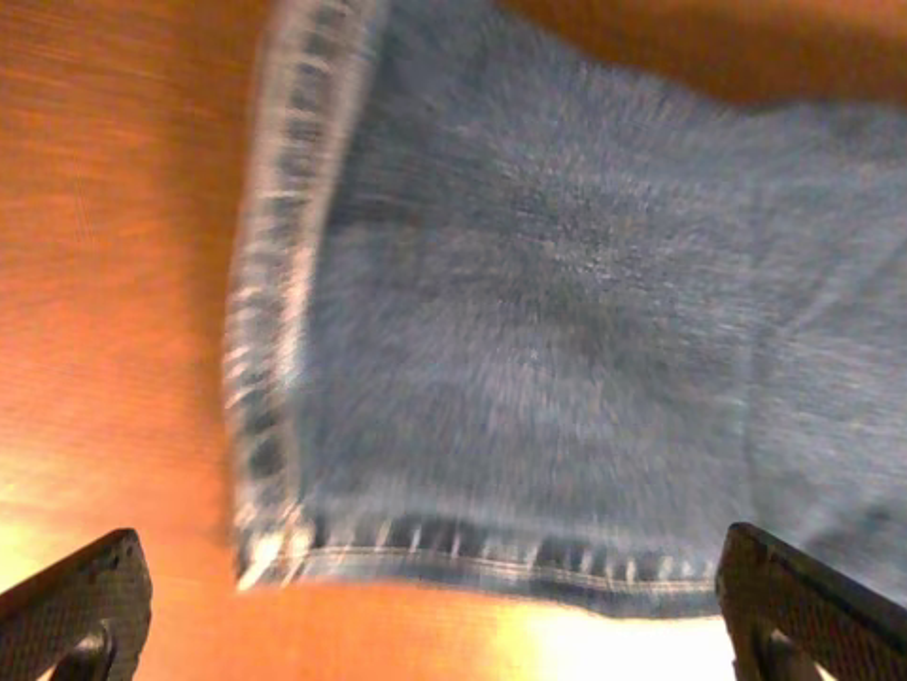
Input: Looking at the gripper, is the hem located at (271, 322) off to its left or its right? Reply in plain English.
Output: The hem located at (271, 322) is positioned to the gripper's left.
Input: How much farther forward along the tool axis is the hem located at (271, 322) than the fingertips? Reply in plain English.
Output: Only counting the approach direction, the hem located at (271, 322) is forward of the fingertip plane by 0.082m.
